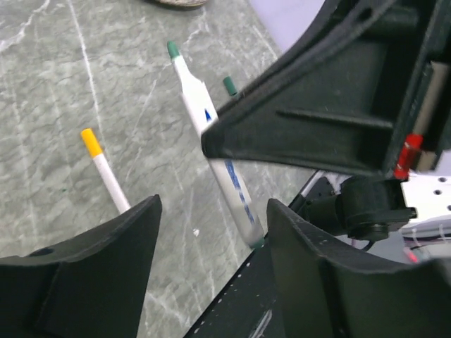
Query: Suppose the image is rotated so its right edge becomes the top edge. Would the white pen @ <199, 105> be below or above the yellow-capped pen @ <88, 136>?
Result: above
Query: After a horizontal flip of the image, would the white pen @ <199, 105> sit on the right side of the yellow-capped pen @ <88, 136>?
Result: no
Query: Would the white pen @ <199, 105> lead if the yellow-capped pen @ <88, 136> and the white pen @ <199, 105> got reeled in toward the camera together?
Result: yes
